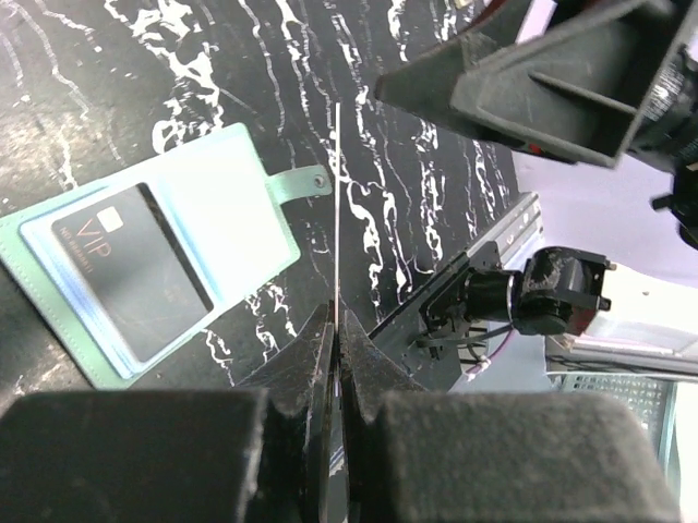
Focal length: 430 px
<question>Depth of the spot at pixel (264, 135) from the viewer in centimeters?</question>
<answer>About 30.6 cm.</answer>
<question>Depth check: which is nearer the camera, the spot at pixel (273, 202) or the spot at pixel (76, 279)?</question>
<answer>The spot at pixel (76, 279).</answer>
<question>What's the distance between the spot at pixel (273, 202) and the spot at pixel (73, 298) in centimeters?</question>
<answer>About 13.9 cm.</answer>
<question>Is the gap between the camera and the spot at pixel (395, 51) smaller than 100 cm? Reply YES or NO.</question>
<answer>YES.</answer>
